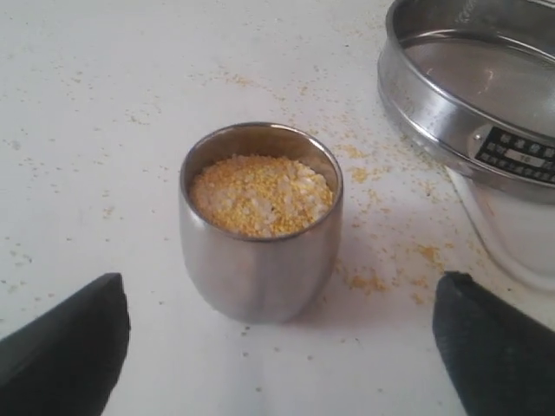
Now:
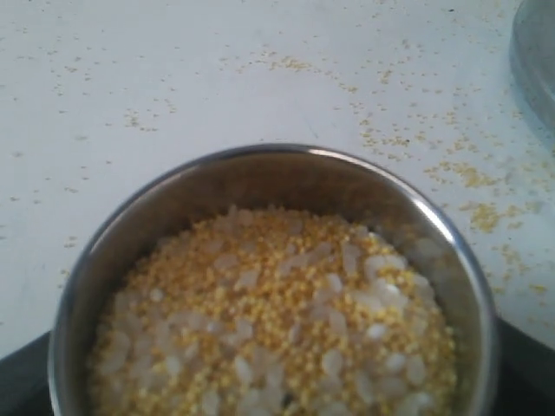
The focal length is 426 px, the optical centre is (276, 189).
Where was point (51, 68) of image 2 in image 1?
[60, 79]
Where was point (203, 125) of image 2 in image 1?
[183, 121]
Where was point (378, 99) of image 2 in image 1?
[298, 105]
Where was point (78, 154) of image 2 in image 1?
[98, 140]
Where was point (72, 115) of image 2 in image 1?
[86, 114]
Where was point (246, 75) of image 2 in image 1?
[209, 88]
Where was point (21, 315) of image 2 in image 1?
[86, 233]
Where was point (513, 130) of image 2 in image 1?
[379, 125]
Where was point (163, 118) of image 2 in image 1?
[154, 116]
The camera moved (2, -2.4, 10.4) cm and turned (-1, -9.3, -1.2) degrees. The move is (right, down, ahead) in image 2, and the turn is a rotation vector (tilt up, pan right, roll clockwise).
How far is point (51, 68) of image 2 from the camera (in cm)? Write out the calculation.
In image 1: (60, 79)
Lens distortion: small
With the camera's turn undone = (60, 79) rotated by (1, 9.3, 1.2) degrees = (142, 75)
Disparity in x = 142 − 51 = 91 px
Pixels from centre = 142 − 276 = -134 px
Depth = (focal length × move right − pixels from centre × move ahead) ÷ disparity = (426 × 2 − (-134) × 10.4) ÷ 91 = (852 − (-1393.6)) ÷ 91 = 2245.6 ÷ 91 = 24.7 cm
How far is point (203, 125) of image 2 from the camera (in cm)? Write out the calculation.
In image 1: (183, 121)
Lens distortion: small
With the camera's turn undone = (183, 121) rotated by (1, 9.3, 1.2) degrees = (255, 114)
Disparity in x = 255 − 203 = 52 px
Pixels from centre = 255 − 276 = -21 px
Depth = (focal length × move right − pixels from centre × move ahead) ÷ disparity = (426 × 2 − (-21) × 10.4) ÷ 52 = (852 − (-218.4)) ÷ 52 = 1070.4 ÷ 52 = 20.6 cm
